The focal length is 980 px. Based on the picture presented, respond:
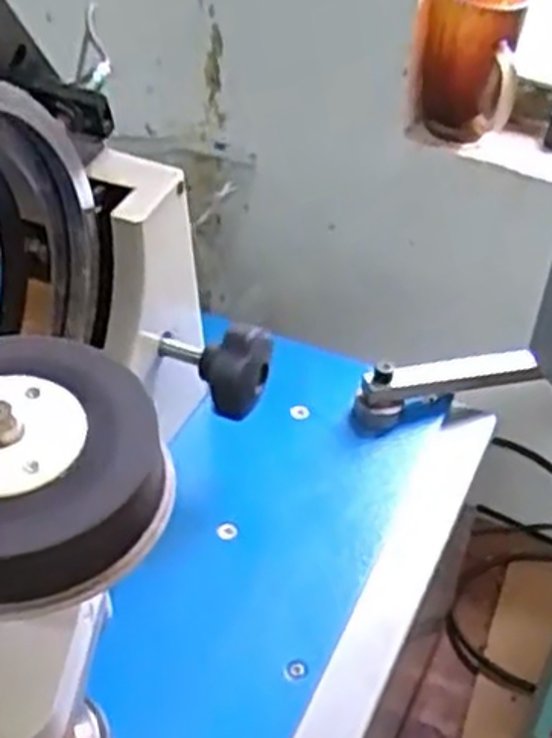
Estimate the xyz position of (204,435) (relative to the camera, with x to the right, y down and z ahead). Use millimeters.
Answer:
(-52, 51, 725)

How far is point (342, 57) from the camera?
2.821ft

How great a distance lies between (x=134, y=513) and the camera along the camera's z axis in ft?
1.412

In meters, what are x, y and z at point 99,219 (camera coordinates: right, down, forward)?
(-0.107, -0.089, 0.629)

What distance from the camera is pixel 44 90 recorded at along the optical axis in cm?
57.5

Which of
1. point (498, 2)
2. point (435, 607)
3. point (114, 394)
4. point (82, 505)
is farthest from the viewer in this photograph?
point (435, 607)

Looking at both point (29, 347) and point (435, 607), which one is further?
point (435, 607)

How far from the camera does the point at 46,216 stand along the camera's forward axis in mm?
592

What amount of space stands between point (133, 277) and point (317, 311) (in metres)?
0.366

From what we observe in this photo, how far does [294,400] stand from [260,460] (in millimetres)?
61

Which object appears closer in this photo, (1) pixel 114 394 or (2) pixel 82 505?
(2) pixel 82 505

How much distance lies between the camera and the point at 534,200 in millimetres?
866

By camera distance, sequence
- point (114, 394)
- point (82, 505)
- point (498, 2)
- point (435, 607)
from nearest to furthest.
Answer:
1. point (82, 505)
2. point (114, 394)
3. point (498, 2)
4. point (435, 607)

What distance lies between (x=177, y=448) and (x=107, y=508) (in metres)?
0.301

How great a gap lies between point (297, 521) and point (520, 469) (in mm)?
373

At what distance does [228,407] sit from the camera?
65.7 centimetres

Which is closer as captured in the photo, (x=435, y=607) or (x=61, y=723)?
(x=61, y=723)

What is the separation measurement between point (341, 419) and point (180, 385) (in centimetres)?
12.9

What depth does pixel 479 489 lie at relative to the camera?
99.9 cm

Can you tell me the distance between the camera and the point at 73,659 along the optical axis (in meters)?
0.483

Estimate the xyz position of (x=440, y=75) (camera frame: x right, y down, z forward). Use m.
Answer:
(0.136, -0.237, 0.832)

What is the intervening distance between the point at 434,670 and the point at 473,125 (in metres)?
0.480

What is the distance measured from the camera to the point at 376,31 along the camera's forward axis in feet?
2.745
